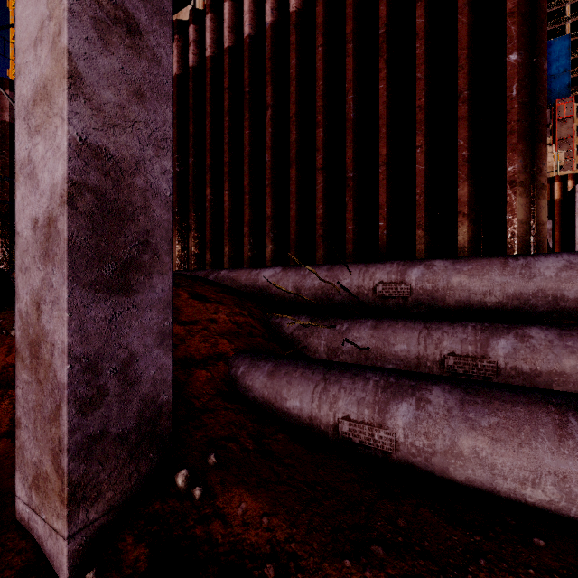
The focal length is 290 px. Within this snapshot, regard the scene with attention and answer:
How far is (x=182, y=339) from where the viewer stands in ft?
10.4

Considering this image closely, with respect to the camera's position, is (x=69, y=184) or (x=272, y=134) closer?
(x=69, y=184)

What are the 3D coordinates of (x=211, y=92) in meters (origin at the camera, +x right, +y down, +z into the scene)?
(-1.59, -4.04, 5.94)

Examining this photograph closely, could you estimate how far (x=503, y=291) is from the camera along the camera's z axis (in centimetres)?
290

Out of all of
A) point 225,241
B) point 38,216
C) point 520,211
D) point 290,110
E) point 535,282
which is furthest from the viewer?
point 225,241

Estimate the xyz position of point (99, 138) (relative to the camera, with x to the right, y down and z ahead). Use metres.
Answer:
(-0.98, -0.78, 1.50)

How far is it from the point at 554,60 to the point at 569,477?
96.4 metres

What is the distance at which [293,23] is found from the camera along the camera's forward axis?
494cm

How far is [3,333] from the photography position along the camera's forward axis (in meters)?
3.24

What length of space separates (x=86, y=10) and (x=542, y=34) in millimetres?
4905

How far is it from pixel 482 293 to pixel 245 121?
16.2ft

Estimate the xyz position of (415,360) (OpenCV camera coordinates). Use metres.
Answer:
(1.21, 0.69, 2.77)

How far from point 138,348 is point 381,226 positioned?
3.59 m

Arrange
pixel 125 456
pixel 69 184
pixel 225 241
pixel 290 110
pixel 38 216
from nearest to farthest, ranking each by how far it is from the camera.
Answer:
1. pixel 69 184
2. pixel 38 216
3. pixel 125 456
4. pixel 290 110
5. pixel 225 241

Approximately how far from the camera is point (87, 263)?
4.75 ft

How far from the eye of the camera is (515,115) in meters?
3.43

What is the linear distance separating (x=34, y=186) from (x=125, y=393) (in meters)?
1.21

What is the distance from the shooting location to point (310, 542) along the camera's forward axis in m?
1.48

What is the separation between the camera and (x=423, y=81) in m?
3.93

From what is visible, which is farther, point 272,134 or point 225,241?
point 225,241

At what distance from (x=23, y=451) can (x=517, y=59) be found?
19.1ft

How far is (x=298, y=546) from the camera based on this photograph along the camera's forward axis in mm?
1457
